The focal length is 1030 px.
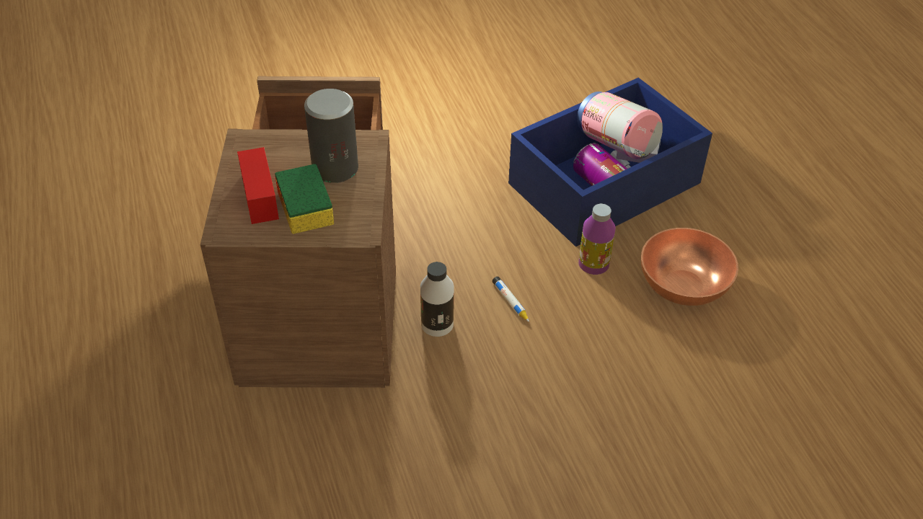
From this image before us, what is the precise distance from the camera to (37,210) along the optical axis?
1867 mm

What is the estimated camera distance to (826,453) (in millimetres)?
1527

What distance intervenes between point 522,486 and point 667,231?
538 mm

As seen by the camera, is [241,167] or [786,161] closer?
[241,167]

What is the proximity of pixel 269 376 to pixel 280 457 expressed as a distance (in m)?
0.133

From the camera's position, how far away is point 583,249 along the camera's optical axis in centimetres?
175.0

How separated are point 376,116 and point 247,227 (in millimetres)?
335

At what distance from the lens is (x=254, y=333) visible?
4.940ft

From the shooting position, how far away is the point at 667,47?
88.17 inches

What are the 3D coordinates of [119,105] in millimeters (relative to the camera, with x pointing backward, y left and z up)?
(-2079, 688, 310)

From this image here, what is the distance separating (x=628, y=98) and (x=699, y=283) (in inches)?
16.37

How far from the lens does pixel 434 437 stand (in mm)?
1539

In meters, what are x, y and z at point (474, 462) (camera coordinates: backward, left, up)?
(-1.510, -0.019, -0.296)

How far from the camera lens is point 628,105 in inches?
71.78

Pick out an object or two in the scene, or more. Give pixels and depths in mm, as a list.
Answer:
- bottle (437, 300): 1611 mm
- jar (620, 124): 1803 mm

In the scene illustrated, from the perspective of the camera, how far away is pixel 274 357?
5.072 feet

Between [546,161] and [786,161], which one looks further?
[786,161]

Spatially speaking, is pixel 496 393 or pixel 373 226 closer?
pixel 373 226
